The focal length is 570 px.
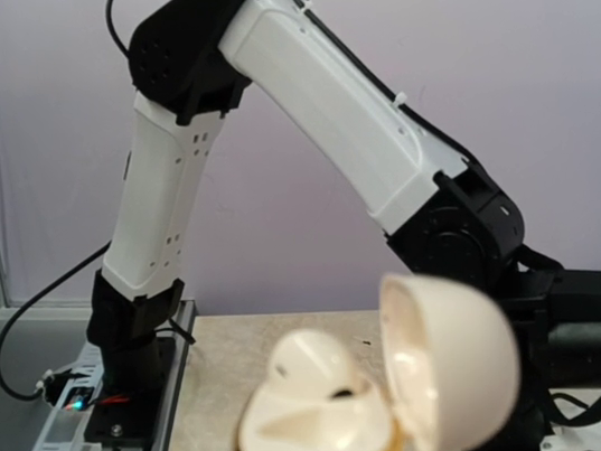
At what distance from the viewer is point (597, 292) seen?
0.306m

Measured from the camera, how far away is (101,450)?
1.685 feet

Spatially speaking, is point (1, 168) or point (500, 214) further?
point (1, 168)

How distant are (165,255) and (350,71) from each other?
0.255 m

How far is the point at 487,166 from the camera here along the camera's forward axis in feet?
2.601

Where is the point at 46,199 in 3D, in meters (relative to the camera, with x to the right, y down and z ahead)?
(-0.358, -0.036, 0.768)

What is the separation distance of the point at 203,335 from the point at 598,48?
683mm

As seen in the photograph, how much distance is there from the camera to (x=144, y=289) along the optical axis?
1.698 feet

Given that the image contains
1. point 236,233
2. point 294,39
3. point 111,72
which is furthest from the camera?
point 236,233

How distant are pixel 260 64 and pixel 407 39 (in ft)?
1.375

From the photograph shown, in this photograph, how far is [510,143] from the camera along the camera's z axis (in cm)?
78.3

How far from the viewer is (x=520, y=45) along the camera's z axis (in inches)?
28.97

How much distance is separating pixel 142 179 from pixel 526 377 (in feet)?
1.091

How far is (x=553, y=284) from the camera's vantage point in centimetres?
32.7

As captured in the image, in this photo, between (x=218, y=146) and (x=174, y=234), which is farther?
(x=218, y=146)

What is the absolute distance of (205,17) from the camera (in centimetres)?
36.4

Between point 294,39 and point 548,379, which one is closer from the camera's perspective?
point 548,379

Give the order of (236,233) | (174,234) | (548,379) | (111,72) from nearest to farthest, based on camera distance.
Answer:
(548,379)
(174,234)
(111,72)
(236,233)

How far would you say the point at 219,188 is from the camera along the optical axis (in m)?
0.781

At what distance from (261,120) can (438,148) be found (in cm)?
43.5

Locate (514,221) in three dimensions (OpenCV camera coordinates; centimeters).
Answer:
(13.8, -0.3, 35.5)

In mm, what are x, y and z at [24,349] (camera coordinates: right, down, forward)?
(-357, 160, 689)

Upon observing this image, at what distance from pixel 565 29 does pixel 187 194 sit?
584 millimetres
